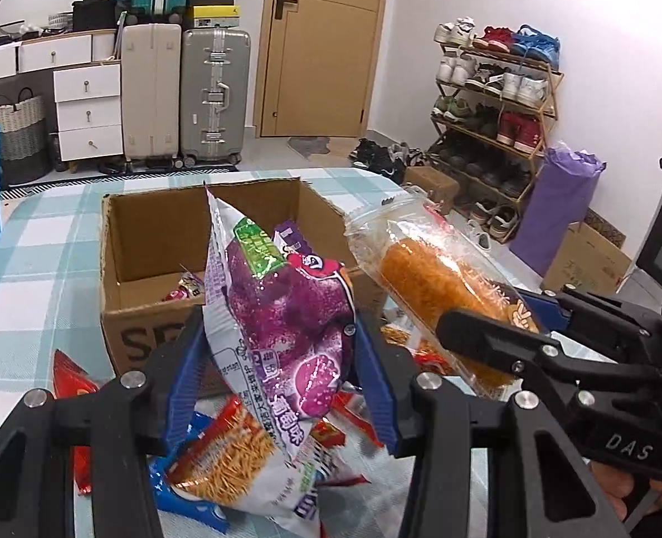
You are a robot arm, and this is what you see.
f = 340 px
cardboard box position in the image:
(158, 255)
estimated depth of the purple snack bag at pixel (286, 322) (meters):
0.101
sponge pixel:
Not in frame.
the spot at (527, 152) distance from the spot at (315, 394) (meters):
1.639
the spot at (64, 386) camera distance (meters):
0.151
